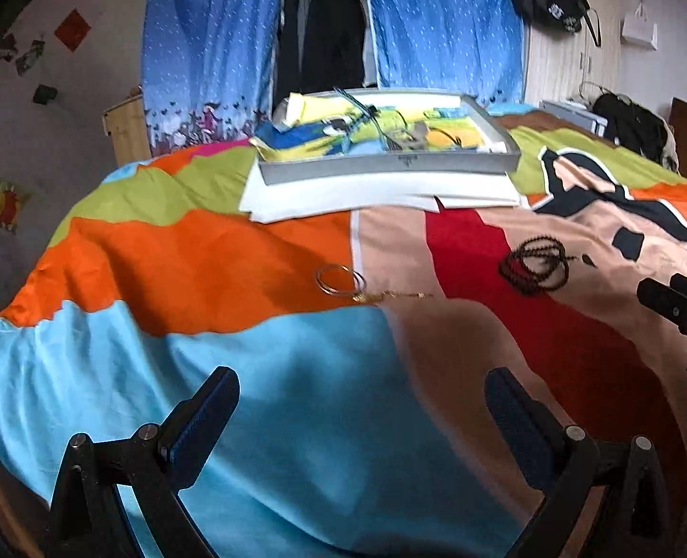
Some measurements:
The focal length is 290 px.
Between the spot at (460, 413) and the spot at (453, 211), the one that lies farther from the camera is the spot at (453, 211).
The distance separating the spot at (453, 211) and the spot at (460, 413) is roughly 254 millimeters.
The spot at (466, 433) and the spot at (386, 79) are 1153 millimeters apart.
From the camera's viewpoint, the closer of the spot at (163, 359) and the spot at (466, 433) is the spot at (466, 433).
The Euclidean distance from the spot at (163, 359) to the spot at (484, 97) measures 1285 millimeters.
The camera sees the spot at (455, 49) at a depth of 821 millimeters.
